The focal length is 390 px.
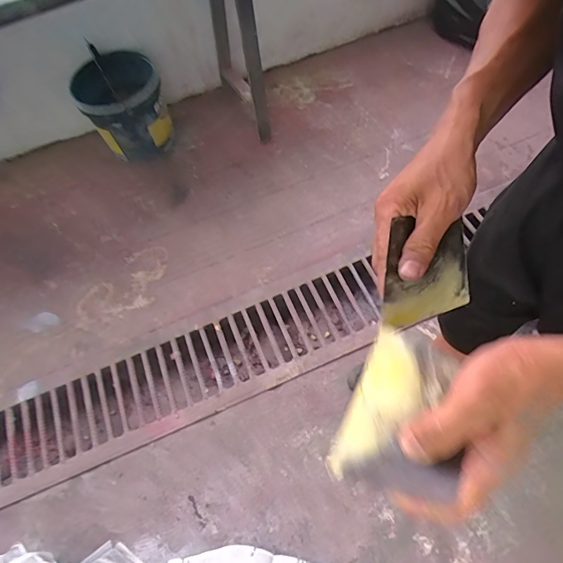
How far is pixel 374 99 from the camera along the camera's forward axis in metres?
1.73

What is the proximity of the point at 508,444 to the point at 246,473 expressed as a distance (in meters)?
0.97

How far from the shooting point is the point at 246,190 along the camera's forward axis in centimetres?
153.2

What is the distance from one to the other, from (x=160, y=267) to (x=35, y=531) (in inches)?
33.26

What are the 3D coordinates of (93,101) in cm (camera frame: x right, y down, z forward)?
(-68.9, -66.0, 143.6)

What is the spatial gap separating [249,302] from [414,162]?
987 mm

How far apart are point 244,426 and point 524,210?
2.990ft

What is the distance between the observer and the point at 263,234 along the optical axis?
139.8cm

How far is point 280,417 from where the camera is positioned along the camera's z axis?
1.13m

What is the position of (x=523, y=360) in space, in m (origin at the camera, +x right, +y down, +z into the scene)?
(0.162, 0.053, 0.262)

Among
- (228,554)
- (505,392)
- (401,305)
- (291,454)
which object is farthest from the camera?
(291,454)

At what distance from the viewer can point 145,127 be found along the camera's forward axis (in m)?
1.51

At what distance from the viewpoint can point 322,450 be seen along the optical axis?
3.561 feet

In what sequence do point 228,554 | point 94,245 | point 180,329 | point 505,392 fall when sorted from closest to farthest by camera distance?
point 505,392, point 228,554, point 180,329, point 94,245

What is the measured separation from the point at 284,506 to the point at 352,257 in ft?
2.52

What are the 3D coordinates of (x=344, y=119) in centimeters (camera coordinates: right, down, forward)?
(26.8, -69.1, 166.5)

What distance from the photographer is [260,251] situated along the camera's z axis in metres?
1.38

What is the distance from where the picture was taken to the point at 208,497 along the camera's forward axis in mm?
1071

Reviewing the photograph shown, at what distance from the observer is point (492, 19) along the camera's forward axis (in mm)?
372

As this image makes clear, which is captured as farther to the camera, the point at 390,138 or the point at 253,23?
the point at 390,138

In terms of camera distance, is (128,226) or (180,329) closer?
(180,329)

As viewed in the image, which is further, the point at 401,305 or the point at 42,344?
the point at 42,344

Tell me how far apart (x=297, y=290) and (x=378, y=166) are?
0.62 m
